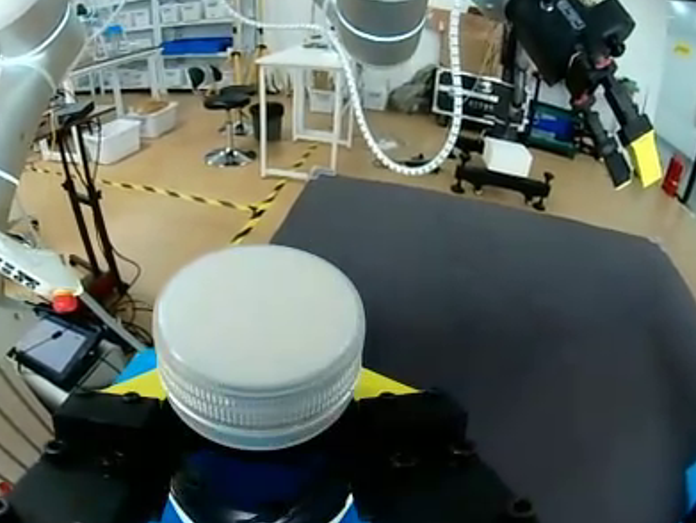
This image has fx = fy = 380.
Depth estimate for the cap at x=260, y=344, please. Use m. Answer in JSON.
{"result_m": 0.07}
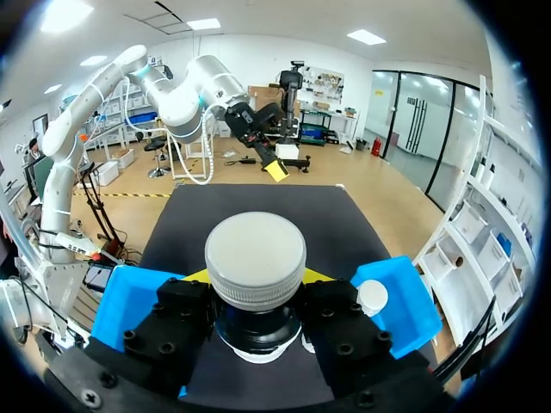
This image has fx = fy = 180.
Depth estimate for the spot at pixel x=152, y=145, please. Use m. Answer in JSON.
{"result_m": 2.00}
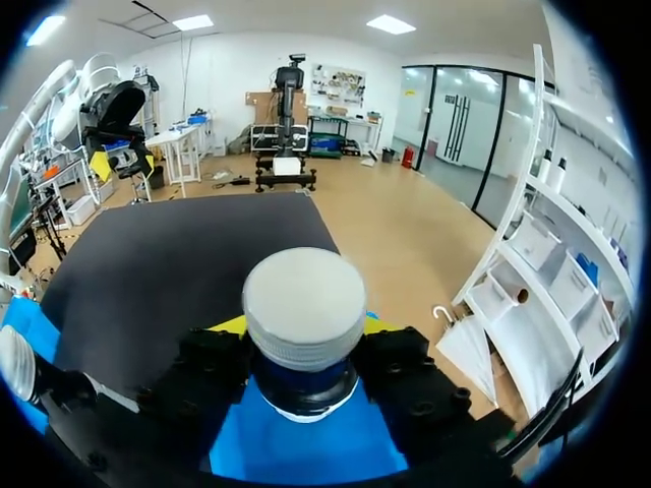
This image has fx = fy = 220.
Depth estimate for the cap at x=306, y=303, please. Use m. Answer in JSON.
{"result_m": 0.07}
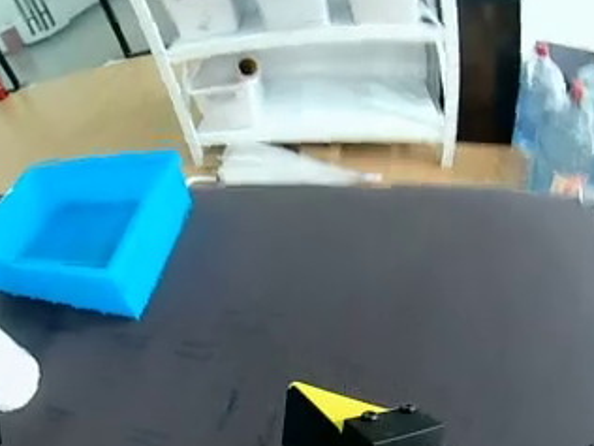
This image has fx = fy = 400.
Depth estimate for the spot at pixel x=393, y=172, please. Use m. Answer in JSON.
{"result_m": 1.59}
